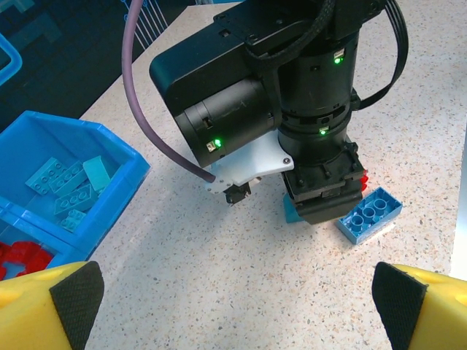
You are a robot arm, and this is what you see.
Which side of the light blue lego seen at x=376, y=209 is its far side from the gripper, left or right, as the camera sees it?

right

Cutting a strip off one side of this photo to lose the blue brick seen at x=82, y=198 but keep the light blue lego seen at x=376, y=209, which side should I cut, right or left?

left

